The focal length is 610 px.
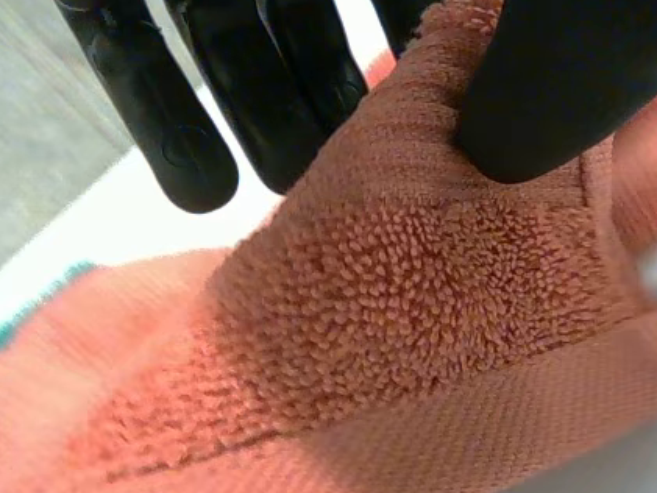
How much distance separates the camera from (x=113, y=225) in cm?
44.1

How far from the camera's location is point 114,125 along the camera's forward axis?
626 mm

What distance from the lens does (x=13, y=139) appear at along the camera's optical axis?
584mm

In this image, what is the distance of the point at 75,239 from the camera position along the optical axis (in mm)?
489

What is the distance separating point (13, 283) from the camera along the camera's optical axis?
0.512 m

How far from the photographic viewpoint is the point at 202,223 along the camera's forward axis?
32.6 centimetres

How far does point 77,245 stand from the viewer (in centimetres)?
46.6

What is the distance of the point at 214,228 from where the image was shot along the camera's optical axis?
12.28 inches

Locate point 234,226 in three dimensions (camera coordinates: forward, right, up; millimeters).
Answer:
(299, -45, 10)

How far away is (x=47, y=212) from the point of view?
61.0 cm

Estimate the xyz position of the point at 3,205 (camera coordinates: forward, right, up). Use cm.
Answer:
(59.1, -30.5, 4.0)
